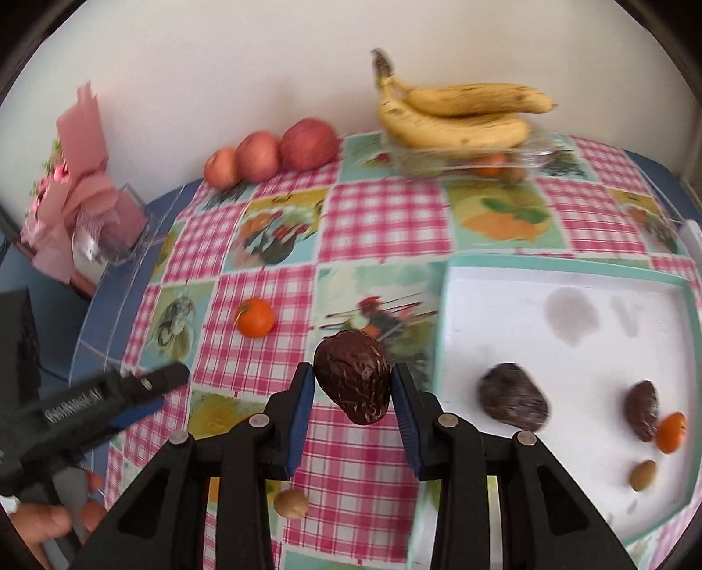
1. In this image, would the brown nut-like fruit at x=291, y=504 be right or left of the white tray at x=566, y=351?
left
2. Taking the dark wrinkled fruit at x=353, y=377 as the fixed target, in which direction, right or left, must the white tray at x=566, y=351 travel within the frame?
left
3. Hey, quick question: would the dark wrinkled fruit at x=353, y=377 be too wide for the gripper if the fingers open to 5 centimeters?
No.
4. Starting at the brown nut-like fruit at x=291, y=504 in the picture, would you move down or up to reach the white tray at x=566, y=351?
up
